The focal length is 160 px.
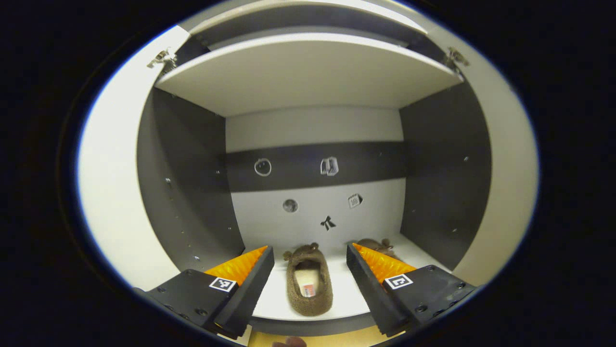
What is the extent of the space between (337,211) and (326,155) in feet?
0.542

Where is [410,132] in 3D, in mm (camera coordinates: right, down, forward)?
(267, -126, 322)

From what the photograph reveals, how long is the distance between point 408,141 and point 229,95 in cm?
43.5

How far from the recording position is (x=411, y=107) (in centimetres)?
28.8

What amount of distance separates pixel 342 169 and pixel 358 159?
0.051 metres

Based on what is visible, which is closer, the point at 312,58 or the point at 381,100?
the point at 312,58

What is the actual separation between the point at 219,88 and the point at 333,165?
31.0 cm

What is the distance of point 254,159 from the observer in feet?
1.180

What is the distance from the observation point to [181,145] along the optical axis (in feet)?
0.611

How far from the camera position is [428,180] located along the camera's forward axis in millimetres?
273

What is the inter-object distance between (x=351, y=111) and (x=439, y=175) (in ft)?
0.901

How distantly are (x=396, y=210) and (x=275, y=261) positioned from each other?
0.375 m

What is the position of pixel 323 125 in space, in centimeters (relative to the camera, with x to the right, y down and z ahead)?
(3.9, -13.8, 35.6)

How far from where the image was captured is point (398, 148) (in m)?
0.369

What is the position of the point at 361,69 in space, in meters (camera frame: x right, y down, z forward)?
(0.080, -0.180, 0.169)

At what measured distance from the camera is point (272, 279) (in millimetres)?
261

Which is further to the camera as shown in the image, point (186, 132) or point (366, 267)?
point (186, 132)

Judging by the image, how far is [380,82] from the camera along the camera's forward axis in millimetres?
205

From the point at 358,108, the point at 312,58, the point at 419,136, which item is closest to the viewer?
the point at 312,58

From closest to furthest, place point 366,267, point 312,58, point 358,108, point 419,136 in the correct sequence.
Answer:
point 366,267, point 312,58, point 419,136, point 358,108

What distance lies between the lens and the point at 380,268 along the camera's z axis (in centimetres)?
8.8

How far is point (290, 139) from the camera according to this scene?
35.7 centimetres
